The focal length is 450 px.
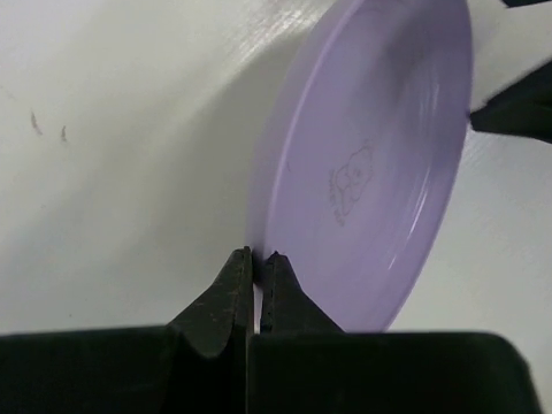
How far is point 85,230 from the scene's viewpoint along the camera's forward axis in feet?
0.948

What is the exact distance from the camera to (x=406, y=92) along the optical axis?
23.1 cm

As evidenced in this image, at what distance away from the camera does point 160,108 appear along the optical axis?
0.277 m

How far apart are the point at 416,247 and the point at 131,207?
17.9cm

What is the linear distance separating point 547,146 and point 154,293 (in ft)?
0.972

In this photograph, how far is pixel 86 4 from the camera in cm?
25.6

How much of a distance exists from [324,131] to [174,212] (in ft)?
0.449

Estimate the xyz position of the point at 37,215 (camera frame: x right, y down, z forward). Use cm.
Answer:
(-14.8, 0.5, 28.3)

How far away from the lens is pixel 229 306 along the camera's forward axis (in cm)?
9.7

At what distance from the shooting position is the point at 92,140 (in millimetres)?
276

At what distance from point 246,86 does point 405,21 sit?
0.108 m

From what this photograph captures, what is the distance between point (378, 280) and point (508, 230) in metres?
0.140

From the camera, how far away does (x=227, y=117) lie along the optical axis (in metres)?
0.283

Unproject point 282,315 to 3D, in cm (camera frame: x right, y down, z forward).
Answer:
(0.1, 2.2, 9.1)

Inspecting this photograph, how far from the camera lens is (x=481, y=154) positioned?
310 millimetres

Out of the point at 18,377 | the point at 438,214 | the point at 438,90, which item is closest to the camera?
the point at 18,377

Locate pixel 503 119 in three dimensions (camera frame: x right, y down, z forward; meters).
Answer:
(0.098, -0.038, 0.189)

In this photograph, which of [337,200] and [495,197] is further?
[495,197]

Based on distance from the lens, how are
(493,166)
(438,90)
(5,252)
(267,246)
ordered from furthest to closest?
1. (493,166)
2. (5,252)
3. (438,90)
4. (267,246)

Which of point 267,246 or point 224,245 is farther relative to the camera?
point 224,245

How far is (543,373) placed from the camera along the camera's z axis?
1.219 ft

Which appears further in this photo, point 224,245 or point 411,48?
point 224,245

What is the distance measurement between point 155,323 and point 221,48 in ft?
0.610
